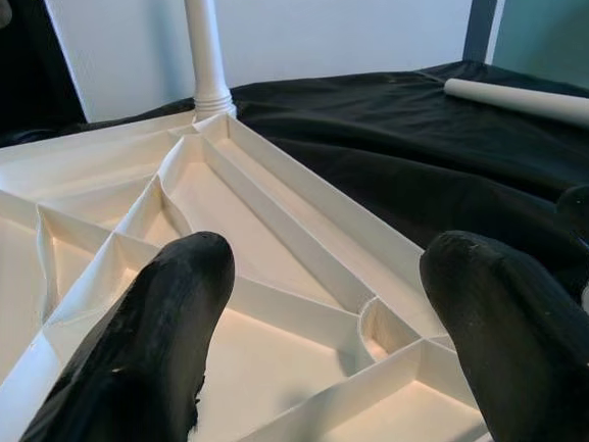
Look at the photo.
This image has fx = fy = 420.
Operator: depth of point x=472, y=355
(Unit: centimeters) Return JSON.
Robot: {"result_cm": 8.1}
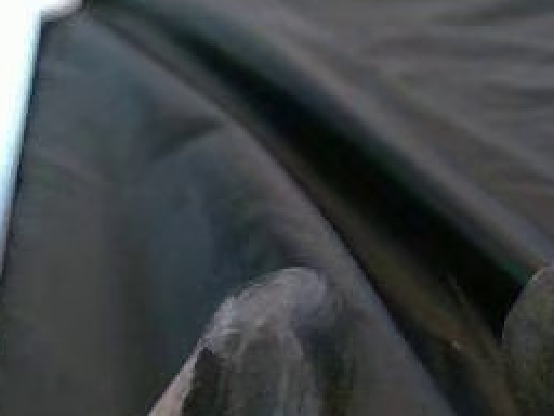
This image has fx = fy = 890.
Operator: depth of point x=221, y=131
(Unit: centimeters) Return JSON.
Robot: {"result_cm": 32.6}
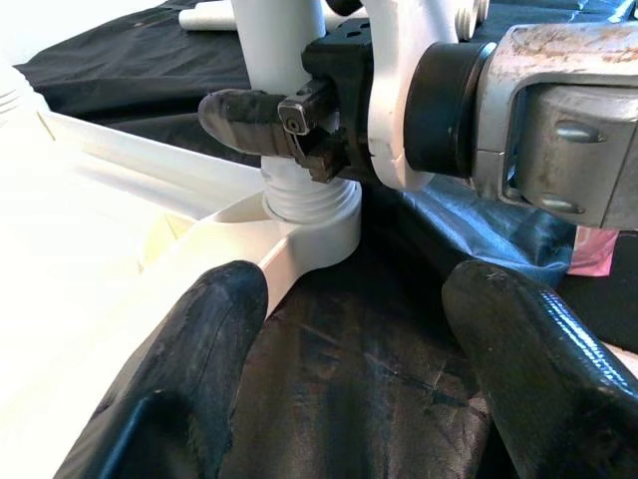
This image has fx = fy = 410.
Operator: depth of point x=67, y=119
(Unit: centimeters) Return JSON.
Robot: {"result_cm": 29.8}
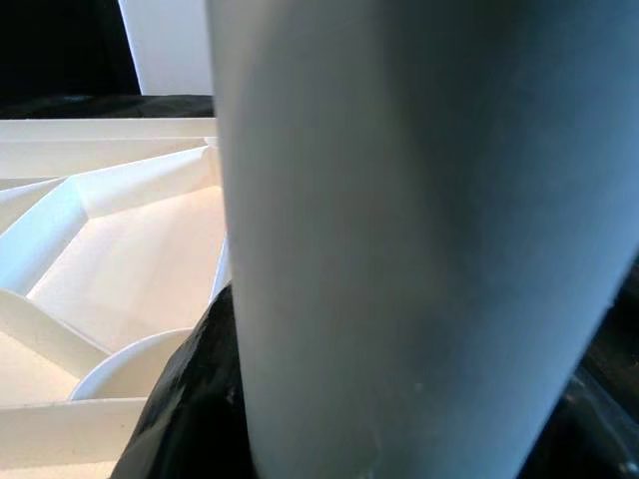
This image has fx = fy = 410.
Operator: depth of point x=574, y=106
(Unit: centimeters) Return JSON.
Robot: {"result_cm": 4.0}
